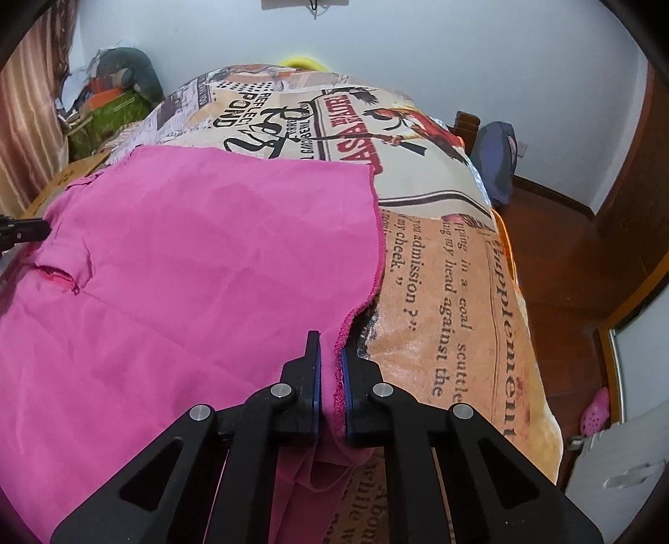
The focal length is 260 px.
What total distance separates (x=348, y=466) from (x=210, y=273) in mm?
110

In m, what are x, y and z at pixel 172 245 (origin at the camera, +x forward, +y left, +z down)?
(0.128, 0.088, -0.018)

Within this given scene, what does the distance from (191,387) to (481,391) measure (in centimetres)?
13.6

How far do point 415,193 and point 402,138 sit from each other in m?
0.098

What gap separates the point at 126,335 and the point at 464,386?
0.539 feet

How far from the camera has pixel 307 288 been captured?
0.126 m

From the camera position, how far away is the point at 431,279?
14.0 cm

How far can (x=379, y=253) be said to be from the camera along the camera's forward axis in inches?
5.77

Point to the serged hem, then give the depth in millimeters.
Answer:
(378, 234), 156 millimeters

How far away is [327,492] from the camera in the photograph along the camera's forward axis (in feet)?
0.256

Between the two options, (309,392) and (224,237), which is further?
(224,237)

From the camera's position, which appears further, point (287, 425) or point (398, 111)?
point (398, 111)

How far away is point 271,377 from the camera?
98 mm

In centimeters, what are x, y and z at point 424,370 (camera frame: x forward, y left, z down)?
(11.3, -4.7, 4.5)

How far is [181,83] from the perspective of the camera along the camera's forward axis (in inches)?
40.18

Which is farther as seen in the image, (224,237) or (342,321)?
(224,237)

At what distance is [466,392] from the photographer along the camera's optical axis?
0.105m

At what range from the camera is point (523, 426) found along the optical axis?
9.5 cm
